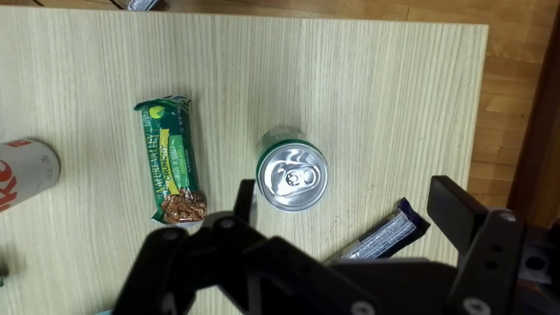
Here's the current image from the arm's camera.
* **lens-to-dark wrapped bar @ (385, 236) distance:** 354 mm
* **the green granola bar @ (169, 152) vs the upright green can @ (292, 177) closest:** the upright green can
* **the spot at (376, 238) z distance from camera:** 354 mm
